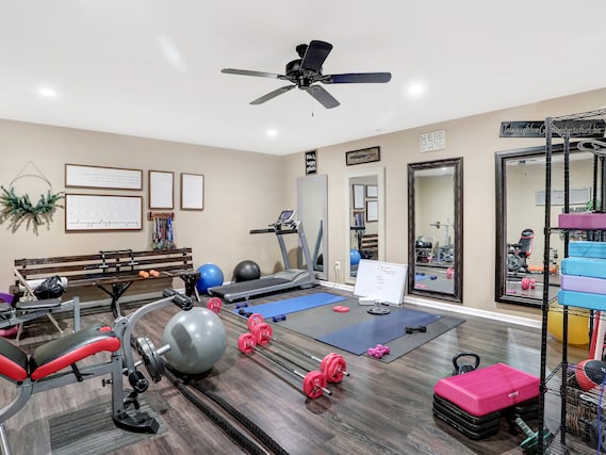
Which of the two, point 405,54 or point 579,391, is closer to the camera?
point 579,391

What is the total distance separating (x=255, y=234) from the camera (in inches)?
270

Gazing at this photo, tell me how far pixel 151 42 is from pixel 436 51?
2209 millimetres

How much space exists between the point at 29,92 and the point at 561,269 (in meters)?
4.69

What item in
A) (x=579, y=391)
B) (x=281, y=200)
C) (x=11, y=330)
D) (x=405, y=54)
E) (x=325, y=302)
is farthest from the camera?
(x=281, y=200)

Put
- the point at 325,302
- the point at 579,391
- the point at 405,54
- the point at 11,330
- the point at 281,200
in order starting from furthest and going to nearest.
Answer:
1. the point at 281,200
2. the point at 325,302
3. the point at 11,330
4. the point at 405,54
5. the point at 579,391

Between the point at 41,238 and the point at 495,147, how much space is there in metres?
6.08

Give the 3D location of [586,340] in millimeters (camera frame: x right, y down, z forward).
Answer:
(2706, 1081, 3411)

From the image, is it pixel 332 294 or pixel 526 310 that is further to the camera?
pixel 332 294

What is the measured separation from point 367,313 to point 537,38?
10.9 feet

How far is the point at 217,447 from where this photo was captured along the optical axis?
201 cm

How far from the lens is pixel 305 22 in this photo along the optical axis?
235 centimetres

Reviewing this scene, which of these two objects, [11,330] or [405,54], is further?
[11,330]

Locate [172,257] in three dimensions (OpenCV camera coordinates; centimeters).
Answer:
(-219, 50, 567)

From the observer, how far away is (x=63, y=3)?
6.75 ft

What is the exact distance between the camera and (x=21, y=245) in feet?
14.6

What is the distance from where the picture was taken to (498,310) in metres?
4.39

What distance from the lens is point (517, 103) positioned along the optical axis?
13.5ft

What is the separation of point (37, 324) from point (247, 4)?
4.48 m

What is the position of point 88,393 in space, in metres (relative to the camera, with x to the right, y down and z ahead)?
(-1.64, 1.27, 2.58)

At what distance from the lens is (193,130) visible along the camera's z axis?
5.07m

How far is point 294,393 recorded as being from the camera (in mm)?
2587

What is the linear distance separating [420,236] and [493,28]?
339cm
